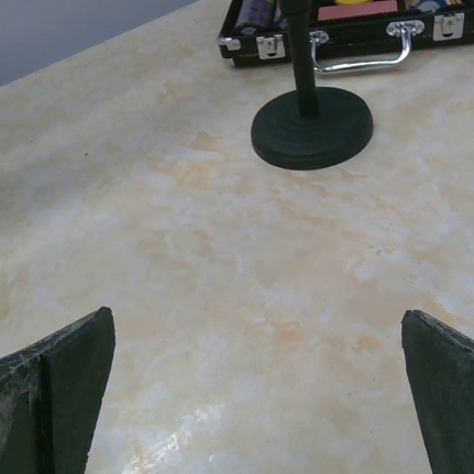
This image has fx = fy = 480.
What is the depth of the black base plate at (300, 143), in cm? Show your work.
Real span ≈ 10.4 cm
Opposite edges: (252, 136), (371, 122)
Span in pixels = √((371 - 252)² + (136 - 122)²) = 120 px
Depth = focal length · real span / span in pixels = 480 · 10.4 / 120 = 41.6 cm
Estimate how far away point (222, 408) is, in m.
0.273
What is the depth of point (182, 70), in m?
0.559
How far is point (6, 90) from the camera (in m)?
0.605
